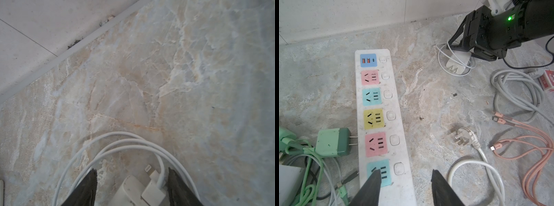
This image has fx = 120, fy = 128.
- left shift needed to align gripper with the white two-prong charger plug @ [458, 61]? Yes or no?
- no
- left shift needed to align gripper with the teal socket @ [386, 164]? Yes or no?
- yes
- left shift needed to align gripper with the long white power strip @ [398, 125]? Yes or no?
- yes
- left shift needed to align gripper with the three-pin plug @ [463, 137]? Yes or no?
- no
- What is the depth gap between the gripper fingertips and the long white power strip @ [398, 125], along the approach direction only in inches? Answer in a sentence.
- The forward distance from the fingertips along the tool axis to the long white power strip @ [398, 125] is 4.4 inches.
